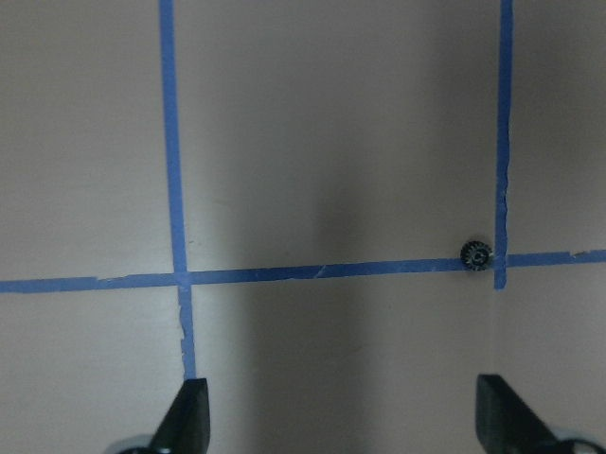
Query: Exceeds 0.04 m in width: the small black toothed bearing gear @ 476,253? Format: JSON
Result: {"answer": false}
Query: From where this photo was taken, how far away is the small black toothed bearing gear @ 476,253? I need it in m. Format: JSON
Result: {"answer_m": 0.331}
